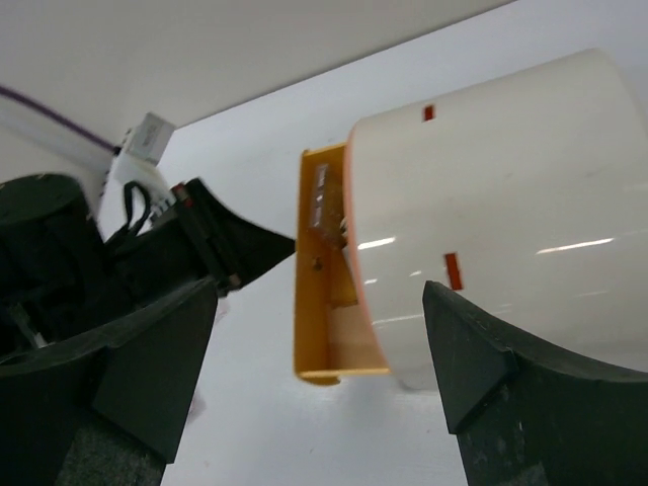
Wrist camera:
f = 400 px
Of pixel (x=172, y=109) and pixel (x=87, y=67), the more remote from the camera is pixel (x=172, y=109).
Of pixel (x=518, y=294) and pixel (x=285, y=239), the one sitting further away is pixel (x=285, y=239).
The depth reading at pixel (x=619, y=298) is 20.1 cm.
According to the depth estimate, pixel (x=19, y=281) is 23.3 cm from the camera.
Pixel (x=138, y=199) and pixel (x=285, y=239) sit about 13.1 cm from each other.
